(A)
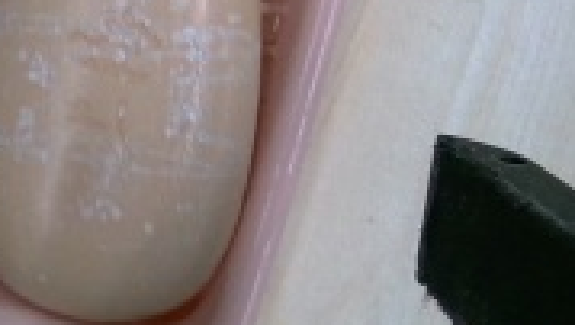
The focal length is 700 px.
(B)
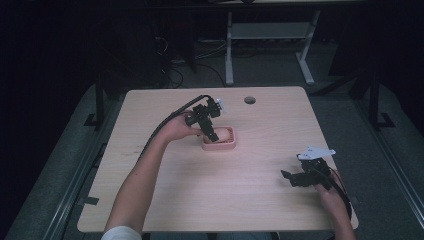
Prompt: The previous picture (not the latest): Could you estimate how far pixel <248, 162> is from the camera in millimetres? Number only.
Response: 144

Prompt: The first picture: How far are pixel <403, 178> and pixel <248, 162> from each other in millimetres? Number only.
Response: 55

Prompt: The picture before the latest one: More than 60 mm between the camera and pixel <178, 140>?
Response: yes

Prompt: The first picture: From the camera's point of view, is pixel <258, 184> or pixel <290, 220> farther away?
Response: pixel <290, 220>

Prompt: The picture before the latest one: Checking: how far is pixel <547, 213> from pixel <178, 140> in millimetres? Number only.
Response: 69

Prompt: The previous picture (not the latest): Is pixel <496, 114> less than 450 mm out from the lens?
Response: yes

